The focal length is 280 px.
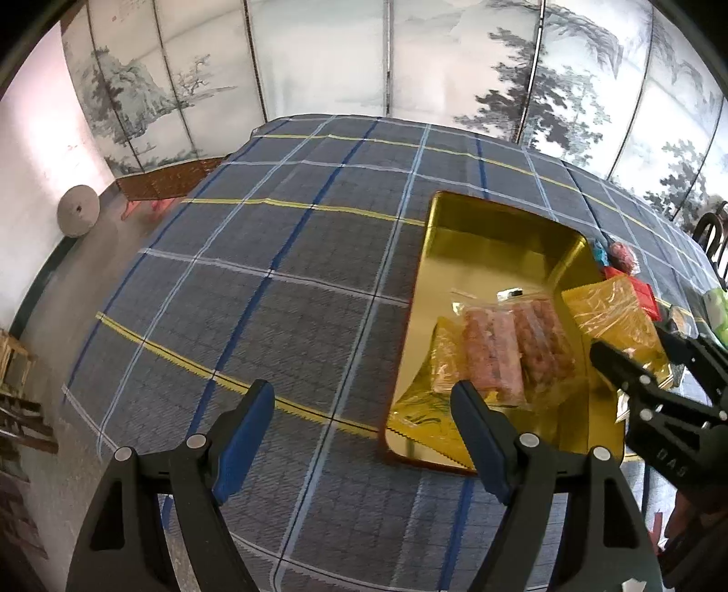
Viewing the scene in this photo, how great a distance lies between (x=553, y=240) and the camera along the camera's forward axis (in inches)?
9.61

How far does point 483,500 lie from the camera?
0.146 m

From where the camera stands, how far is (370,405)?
0.190 m

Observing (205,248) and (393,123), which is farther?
(393,123)

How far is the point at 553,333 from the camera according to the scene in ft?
0.622

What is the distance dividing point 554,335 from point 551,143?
1001 millimetres

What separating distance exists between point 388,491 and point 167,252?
1.148 feet

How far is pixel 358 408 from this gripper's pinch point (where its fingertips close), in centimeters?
6.8

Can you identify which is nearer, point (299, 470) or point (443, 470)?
point (443, 470)

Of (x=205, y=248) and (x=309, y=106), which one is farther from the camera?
(x=309, y=106)

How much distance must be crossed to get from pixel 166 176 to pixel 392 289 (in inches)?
68.60

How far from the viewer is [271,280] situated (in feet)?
0.833

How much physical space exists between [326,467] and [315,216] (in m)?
0.255

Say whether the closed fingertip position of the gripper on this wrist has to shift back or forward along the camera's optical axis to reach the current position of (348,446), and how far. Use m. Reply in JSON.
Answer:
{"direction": "forward", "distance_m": 0.043}

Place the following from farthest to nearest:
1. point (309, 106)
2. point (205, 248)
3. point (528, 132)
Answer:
1. point (309, 106)
2. point (528, 132)
3. point (205, 248)

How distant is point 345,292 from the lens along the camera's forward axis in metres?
0.244

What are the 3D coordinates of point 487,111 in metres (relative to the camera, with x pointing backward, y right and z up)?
(-0.730, 0.438, 0.691)

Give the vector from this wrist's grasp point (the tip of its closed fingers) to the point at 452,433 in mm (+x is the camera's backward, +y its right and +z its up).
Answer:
(-37, 60, -48)

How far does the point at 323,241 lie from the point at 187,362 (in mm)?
178

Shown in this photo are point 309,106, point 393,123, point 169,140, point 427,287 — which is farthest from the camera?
point 169,140

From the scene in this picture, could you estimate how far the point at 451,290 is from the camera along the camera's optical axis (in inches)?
9.56

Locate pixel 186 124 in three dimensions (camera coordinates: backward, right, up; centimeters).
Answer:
(-94.4, -86.4, 90.4)

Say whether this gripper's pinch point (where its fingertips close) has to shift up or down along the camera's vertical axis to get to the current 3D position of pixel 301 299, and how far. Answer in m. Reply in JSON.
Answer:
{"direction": "up", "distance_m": 0.043}

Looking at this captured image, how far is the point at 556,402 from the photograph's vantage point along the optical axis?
18.0cm

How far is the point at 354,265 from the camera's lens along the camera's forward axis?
26.1 cm

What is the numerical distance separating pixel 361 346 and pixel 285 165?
0.326 metres

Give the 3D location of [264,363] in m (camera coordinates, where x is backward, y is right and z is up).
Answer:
(-0.207, -0.077, -0.042)
